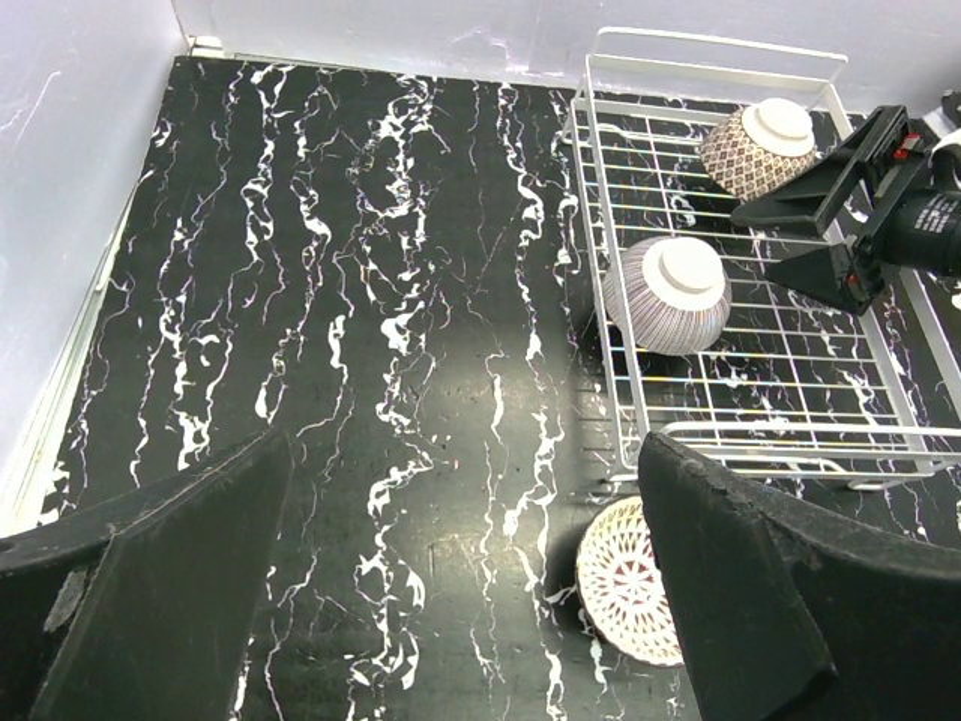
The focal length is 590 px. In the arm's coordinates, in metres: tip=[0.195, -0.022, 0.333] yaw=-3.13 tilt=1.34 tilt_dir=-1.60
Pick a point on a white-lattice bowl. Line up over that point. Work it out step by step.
White-lattice bowl: at (619, 577)
Going straight down, the gripper lands at: (410, 582)
Gap right in the image: about 0.157 m
Gap up in the image: about 0.004 m
Image right, in the arm's axes = (cos(yaw), sin(yaw)) = (cos(-3.13), sin(-3.13)) = (-1.000, -0.012)
Image up, in the arm's axes = (-sin(yaw), cos(yaw)) = (0.012, -1.000)
Move = gap right * image right + gap up * image up = 0.157 * (-1.000, -0.012) + 0.004 * (0.012, -1.000) = (-0.157, -0.006) m
Goal = tip + move = (0.195, -0.022) + (-0.157, -0.006) = (0.038, -0.028) m
Length of the move = sqrt((-0.157)^2 + (-0.006)^2) = 0.157 m
Lined up to begin with (within 0.02 m)? 0.157 >= 0.02, so no
